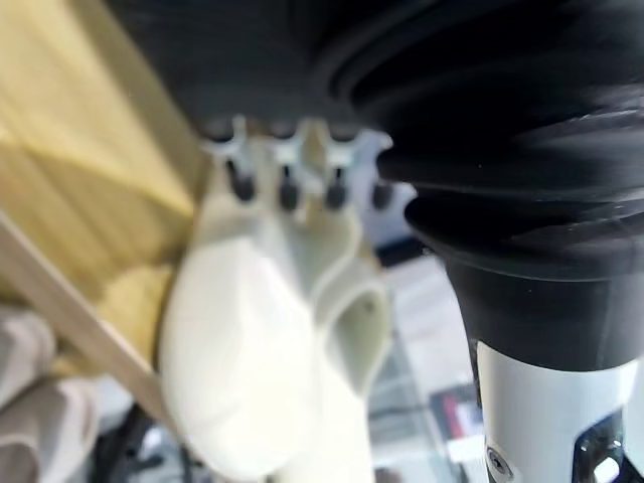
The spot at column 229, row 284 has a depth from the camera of 0.177 m.
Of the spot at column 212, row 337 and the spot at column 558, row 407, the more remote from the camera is the spot at column 212, row 337.
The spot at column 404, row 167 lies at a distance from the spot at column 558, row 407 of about 0.082 m.
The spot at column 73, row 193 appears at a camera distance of 0.148 m.
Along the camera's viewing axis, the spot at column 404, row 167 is 0.073 m out.
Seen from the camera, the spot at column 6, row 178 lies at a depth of 0.128 m.
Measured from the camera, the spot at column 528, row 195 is 0.060 m away.
